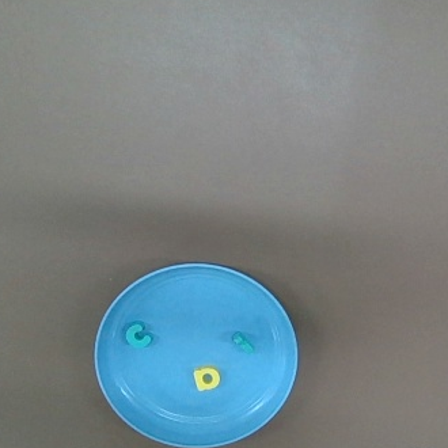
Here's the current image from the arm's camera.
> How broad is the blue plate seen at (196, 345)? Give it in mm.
197 mm
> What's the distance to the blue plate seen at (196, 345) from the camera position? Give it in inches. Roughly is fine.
21 in
